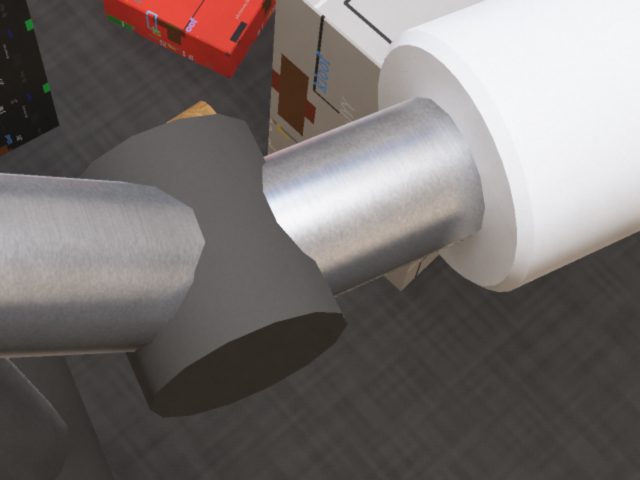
### Camera distance of the spot at pixel (x=485, y=200)?
A: 53.7 centimetres
B: 19.0 centimetres
C: 90.3 centimetres
D: 32.0 centimetres
D

### The spot at pixel (x=258, y=133) is how far from the camera?
A: 64.7 centimetres
B: 31.2 centimetres
A

### Estimate the distance from the camera to the spot at pixel (x=41, y=37).
A: 66.1 centimetres
B: 138.7 centimetres
C: 45.7 centimetres
D: 95.8 centimetres
A

### I need to know: is the spot at pixel (x=475, y=169) over 20 centimetres from the camera?
A: No
B: Yes
B

### More than 50 centimetres between the camera and the spot at pixel (x=453, y=184)?
A: Yes
B: No
B

### Given 100 centimetres, is the spot at pixel (x=263, y=99) nearer the camera than that?
A: No
B: Yes
B

